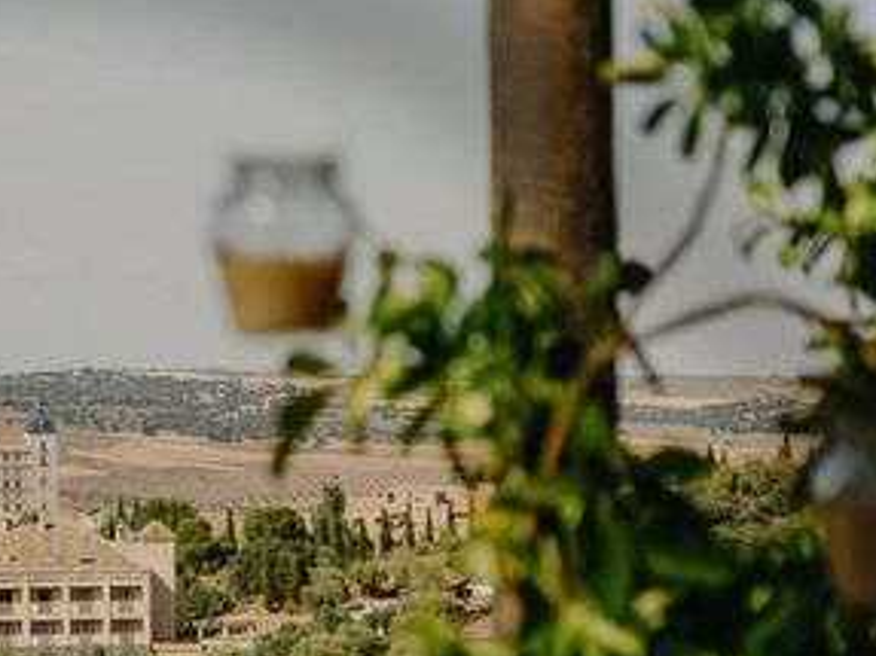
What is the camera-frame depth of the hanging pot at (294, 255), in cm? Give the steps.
Edges: (284, 154), (284, 334)
Real span parallel to the image plane ≈ 9.0 cm
Apparent span = 334 - 154 = 180 px
Focal length ≈ 4840 px
Depth = focal length × real span / apparent span = 4840 × 9.0 / 180 = 242.0 cm
